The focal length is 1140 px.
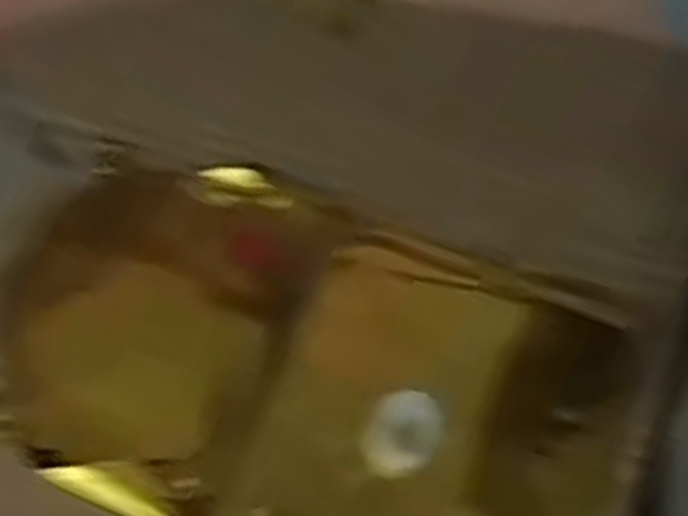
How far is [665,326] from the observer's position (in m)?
0.449

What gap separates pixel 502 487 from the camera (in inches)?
16.41

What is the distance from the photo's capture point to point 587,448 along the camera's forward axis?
42.7 cm

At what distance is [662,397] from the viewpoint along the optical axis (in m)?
0.436

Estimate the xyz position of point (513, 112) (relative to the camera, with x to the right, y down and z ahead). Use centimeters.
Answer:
(7.0, -6.0, 48.2)

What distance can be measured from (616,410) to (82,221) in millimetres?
220

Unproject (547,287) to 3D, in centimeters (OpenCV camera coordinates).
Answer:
(7.9, 1.2, 45.0)

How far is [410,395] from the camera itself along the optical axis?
42.6 centimetres

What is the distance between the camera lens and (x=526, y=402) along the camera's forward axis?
42.9 cm

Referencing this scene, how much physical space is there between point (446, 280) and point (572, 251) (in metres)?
0.053

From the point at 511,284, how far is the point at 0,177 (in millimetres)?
211

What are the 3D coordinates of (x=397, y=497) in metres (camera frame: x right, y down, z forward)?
(0.020, 0.087, 0.415)

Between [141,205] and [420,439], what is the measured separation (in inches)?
5.63

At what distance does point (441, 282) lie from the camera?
17.55 inches

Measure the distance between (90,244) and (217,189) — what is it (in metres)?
0.055

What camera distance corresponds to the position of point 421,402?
42.5 centimetres

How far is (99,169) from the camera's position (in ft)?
1.498
